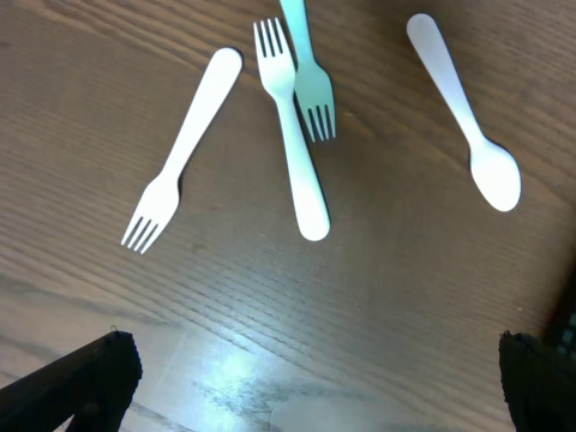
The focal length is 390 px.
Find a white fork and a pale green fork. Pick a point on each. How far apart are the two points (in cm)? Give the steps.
White fork: at (156, 209), depth: about 28.4 cm
Pale green fork: at (313, 88), depth: about 28.2 cm
Offset in the image plane: about 14.5 cm
Depth offset = 28.4 - 28.2 = 0.2 cm
Straight-line distance = sqrt(offset in the image plane^2 + depth offset^2) = sqrt(14.5^2 + 0.2^2) = 14.5 cm
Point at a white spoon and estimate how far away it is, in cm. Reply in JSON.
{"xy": [495, 169], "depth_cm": 28.6}
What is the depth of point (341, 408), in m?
0.29
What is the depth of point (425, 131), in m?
0.29
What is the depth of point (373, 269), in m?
0.29
